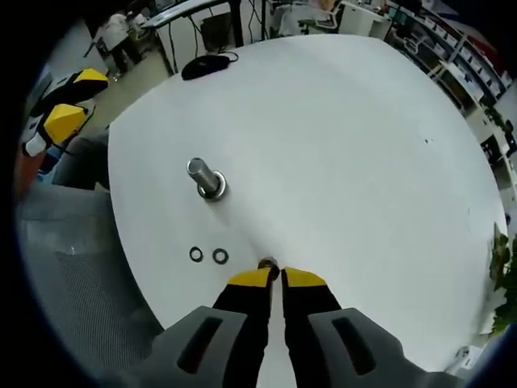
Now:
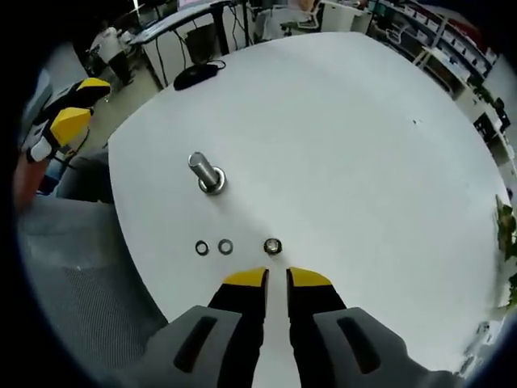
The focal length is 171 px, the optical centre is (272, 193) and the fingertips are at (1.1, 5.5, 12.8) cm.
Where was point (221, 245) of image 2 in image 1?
[216, 254]
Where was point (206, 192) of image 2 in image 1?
[205, 198]
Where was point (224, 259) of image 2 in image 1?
[219, 268]
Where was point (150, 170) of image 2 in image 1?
[149, 167]
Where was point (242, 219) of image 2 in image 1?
[241, 228]
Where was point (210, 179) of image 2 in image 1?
[210, 186]
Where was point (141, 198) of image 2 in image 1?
[138, 195]
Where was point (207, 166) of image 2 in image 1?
[207, 172]
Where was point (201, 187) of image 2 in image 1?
[200, 192]
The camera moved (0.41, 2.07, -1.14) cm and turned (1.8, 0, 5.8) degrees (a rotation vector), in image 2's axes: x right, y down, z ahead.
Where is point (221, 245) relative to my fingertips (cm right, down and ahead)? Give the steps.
In image 1: (216, 254)
Lens distortion: too large to triangulate
Estimated depth ≈ 19.3 cm
Right of the camera ≈ -6.2 cm
Down from the camera ≈ 6.3 cm
From the fingertips = (right, down, depth) - fingertips = (-6.2, 6.3, 19.3) - (1.1, 5.5, 12.8) = (-7.3, 0.8, 6.5) cm
Between the fingers? no
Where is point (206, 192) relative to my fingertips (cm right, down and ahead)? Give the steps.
In image 1: (205, 198)
Lens distortion: small
With the camera's turn undone = (205, 198) rotated by (-1.8, 0, -5.8) degrees = (206, 210)
Disparity in y = 210 - 192 = 18 px
Pixels from centre = 210 - 193 = 17 px
Depth = (focal length * move down - pixels from centre * move ahead) / disparity = (171 * 2.07 - 17 * (-1.14)) / 18 = (353.97 - (-19.38)) / 18 = 373.35 / 18 = 20.7 cm
Right of the camera ≈ -8.5 cm
Down from the camera ≈ -0.1 cm
From the fingertips = (right, down, depth) - fingertips = (-8.5, -0.1, 20.7) - (1.1, 5.5, 12.8) = (-9.6, -5.6, 7.9) cm
Between the fingers? no
